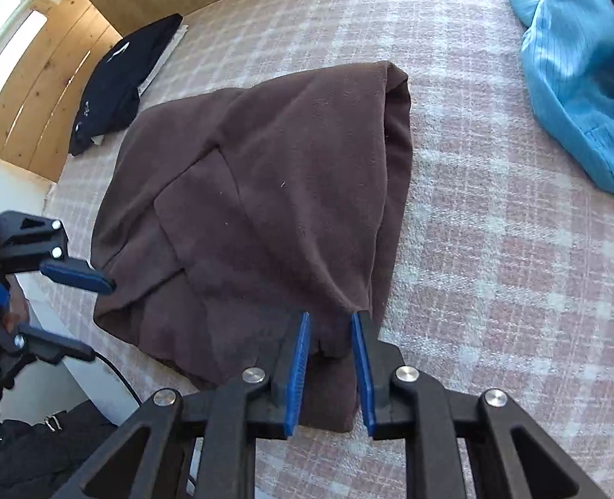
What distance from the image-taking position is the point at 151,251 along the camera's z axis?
0.646 feet

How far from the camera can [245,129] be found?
6.95 inches

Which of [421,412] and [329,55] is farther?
[329,55]

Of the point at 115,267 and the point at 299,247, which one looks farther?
the point at 115,267

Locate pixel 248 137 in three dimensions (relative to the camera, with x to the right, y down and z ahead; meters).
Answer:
(-0.038, -0.070, 0.175)

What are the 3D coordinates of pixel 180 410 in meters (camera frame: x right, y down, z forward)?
(-0.036, 0.045, 0.068)

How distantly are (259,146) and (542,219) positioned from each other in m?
0.182

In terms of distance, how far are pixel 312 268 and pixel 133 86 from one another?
44.7 centimetres

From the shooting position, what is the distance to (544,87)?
122mm

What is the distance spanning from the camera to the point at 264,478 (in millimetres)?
178

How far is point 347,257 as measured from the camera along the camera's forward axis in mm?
146

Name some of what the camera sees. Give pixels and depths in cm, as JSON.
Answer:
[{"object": "pink checked cloth", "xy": [497, 258], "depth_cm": 15.0}, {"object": "dark folded garment", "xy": [122, 80], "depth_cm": 36.7}, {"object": "brown garment", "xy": [257, 210], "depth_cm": 15.9}]

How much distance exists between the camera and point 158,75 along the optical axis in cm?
38.2

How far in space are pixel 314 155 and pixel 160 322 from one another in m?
0.154

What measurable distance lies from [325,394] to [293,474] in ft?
0.301

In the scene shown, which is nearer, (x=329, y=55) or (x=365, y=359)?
(x=365, y=359)

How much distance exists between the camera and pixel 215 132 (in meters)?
0.184

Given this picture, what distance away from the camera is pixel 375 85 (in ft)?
0.491
